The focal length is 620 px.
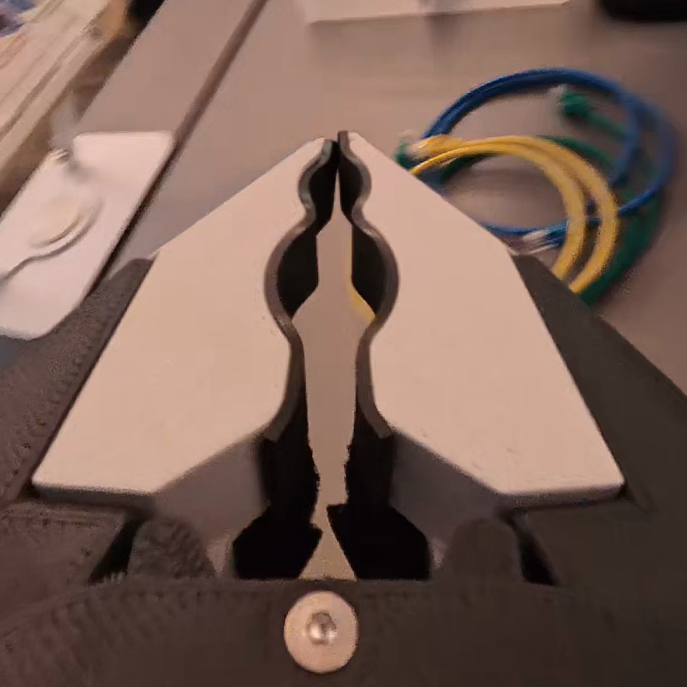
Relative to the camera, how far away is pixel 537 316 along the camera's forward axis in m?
0.087

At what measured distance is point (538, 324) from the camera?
3.37 inches

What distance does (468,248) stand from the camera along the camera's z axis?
0.097 m

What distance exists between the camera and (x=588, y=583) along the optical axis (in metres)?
0.063

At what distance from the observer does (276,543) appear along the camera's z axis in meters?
0.383

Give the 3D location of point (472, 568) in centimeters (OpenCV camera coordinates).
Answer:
(1.2, 1.9, 6.4)

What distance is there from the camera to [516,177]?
16.99 inches

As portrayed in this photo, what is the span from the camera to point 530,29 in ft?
1.604

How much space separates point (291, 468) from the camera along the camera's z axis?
15.67 inches

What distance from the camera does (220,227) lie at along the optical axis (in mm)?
102
